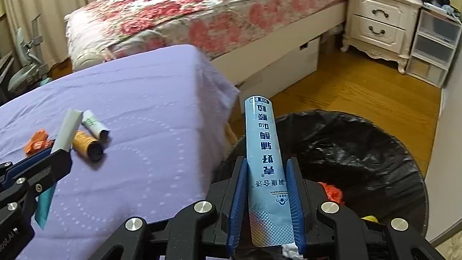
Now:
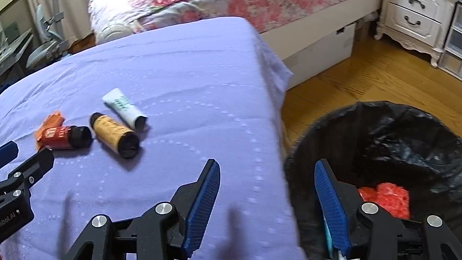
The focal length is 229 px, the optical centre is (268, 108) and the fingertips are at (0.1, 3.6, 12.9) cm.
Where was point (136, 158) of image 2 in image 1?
[100, 161]
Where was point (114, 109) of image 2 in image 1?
[85, 126]
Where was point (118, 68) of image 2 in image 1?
[90, 93]
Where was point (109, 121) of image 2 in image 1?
[81, 134]
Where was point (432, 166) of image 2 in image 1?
[367, 165]
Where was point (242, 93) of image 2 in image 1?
[178, 110]
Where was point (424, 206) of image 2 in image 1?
[362, 203]
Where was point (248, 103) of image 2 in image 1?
[181, 117]
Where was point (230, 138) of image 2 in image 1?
[164, 144]
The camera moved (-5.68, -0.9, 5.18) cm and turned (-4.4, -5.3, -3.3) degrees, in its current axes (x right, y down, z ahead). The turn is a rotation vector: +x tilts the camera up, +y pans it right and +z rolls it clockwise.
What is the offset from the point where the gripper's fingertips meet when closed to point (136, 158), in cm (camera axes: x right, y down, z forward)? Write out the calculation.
Match in image 1: (100, 161)
Lens distortion: too large to triangulate
Depth: about 16.0 cm
Right of the camera: about -10.7 cm
Down from the camera: about 4.1 cm
Offset = (right, down, depth) - fingertips = (-10.7, 4.1, 16.0) - (0.1, 3.6, 12.9) = (-10.8, 0.5, 3.1) cm
Would closing now pinch that exact spot? no
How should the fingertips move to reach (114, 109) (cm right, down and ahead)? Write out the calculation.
Match in image 1: (85, 126)
Lens distortion: too large to triangulate
Depth: about 19.8 cm
Right of the camera: about -16.0 cm
Down from the camera: about 0.2 cm
Offset = (right, down, depth) - fingertips = (-16.0, 0.2, 19.8) - (0.1, 3.6, 12.9) = (-16.1, -3.4, 6.9) cm
Would closing now pinch that exact spot? no
